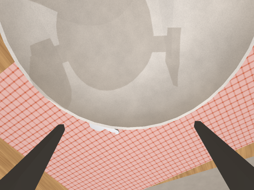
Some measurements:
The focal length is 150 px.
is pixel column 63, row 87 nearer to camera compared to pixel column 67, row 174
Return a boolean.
true

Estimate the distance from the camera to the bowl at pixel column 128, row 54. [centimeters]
about 16 cm

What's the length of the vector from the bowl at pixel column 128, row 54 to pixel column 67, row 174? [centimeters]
about 22 cm

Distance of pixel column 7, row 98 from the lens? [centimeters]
about 19 cm

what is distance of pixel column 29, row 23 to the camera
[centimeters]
about 13 cm

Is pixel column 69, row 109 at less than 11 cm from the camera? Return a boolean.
false

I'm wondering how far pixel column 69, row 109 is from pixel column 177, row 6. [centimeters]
about 14 cm

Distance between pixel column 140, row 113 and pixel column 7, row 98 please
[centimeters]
about 17 cm

